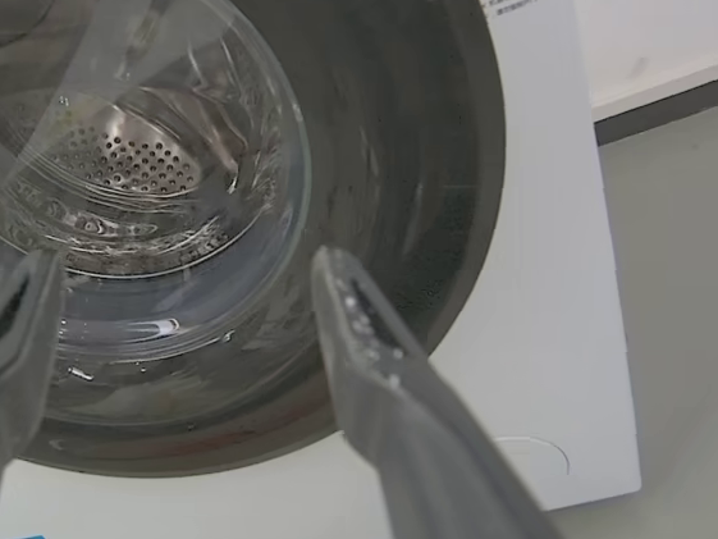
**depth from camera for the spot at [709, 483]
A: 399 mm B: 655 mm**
B

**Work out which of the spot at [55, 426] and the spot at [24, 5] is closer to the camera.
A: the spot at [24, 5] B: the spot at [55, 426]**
A

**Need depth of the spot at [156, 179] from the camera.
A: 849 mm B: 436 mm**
B

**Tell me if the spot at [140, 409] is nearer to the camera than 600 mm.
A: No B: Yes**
B

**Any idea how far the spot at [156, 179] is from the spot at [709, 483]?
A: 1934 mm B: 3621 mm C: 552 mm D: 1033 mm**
C

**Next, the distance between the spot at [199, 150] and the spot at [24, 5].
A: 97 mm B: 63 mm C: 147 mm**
C

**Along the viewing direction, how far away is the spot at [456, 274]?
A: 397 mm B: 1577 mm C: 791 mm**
A

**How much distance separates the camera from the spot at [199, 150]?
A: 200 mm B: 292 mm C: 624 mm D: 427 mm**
D

